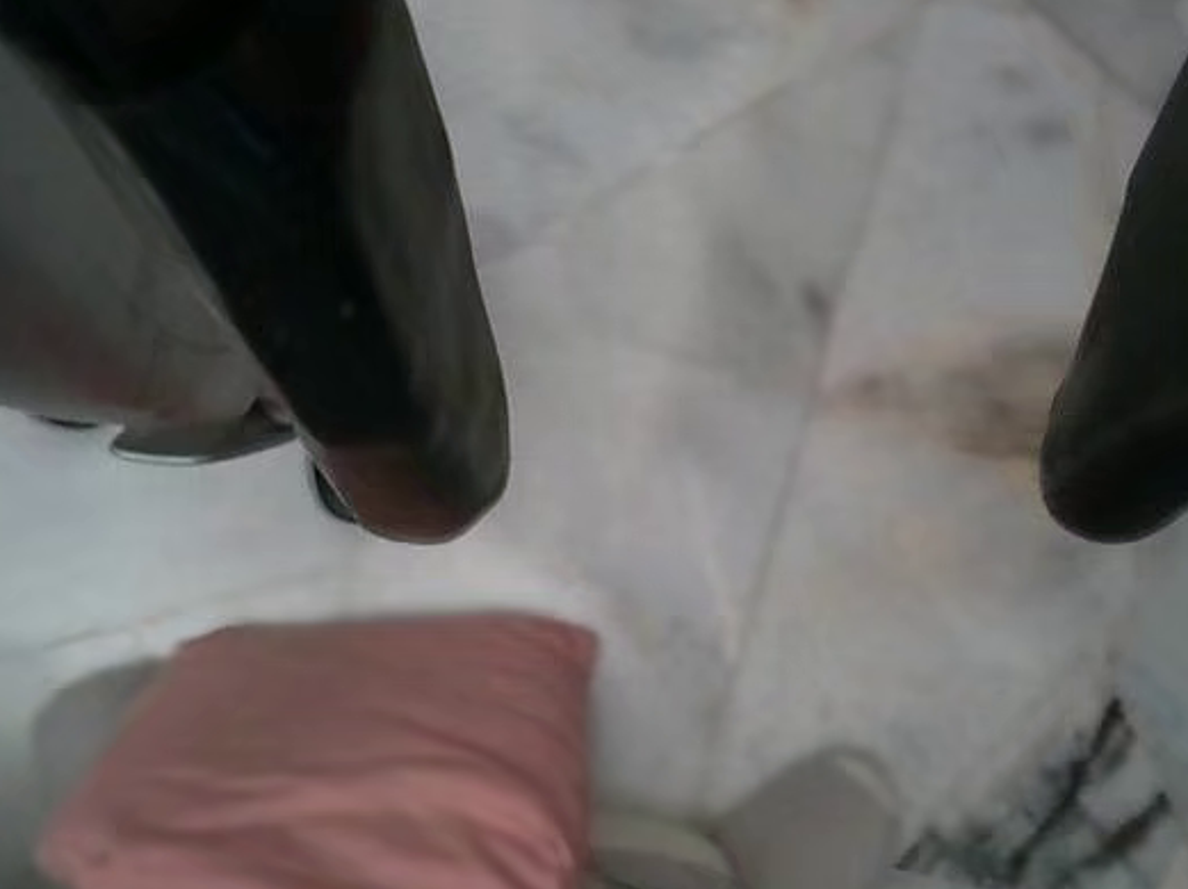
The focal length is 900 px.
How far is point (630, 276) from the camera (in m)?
0.62
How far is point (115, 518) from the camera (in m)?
0.58
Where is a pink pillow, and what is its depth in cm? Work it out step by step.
Pixel: (313, 803)
Opposite edges: (49, 833), (587, 833)
Apparent span = 587 - 49 = 538 px
True span: about 26.0 cm
Depth = focal length * true span / apparent span = 900 * 26.0 / 538 = 43.5 cm
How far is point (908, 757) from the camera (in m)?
0.64
